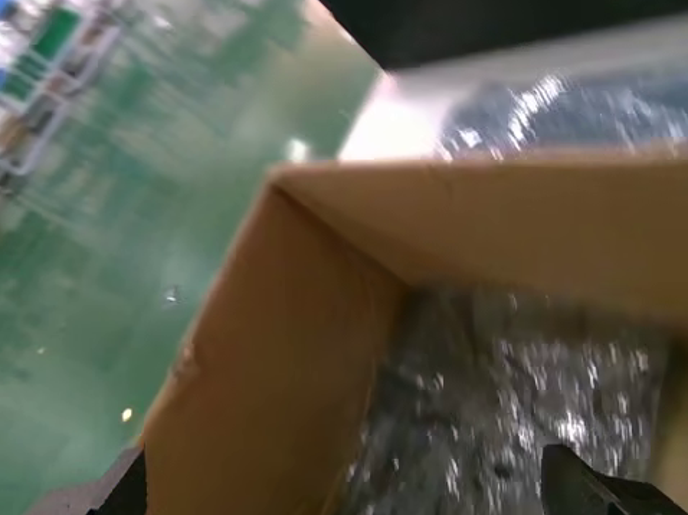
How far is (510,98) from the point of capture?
41.9 centimetres

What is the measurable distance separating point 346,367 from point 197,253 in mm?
2222

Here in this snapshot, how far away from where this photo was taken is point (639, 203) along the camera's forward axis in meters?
0.183

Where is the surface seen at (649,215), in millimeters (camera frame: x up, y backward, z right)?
(14, -187, 100)

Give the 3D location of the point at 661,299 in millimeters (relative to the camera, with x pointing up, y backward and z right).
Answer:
(-18, -242, 133)

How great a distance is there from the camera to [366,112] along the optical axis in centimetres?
57.0

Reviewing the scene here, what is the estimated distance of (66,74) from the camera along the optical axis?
600.2 cm

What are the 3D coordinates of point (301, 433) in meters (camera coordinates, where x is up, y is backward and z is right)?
(-0.103, -0.335, -0.025)

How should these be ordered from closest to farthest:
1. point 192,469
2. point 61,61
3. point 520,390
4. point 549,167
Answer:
point 549,167 < point 192,469 < point 520,390 < point 61,61

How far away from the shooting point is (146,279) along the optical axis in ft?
8.840

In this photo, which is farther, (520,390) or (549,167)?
(520,390)

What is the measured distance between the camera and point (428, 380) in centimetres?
34.8

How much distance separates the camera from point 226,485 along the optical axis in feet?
0.999

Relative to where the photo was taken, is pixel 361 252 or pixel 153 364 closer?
pixel 361 252

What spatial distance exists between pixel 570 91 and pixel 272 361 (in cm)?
26.9

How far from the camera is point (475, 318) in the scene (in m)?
0.344

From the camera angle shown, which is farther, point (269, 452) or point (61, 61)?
point (61, 61)

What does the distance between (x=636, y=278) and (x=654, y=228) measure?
46 millimetres

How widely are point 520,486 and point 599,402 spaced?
59 millimetres

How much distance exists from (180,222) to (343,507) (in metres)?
2.538

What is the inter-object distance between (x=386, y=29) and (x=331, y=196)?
0.287m

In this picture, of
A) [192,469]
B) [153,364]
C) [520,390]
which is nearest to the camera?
[192,469]

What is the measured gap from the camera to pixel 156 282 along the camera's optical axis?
261.4cm
